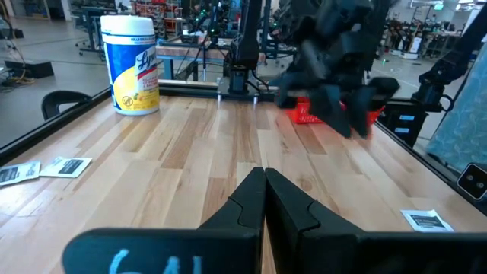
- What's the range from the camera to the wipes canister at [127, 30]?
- Depth: 501 millimetres.
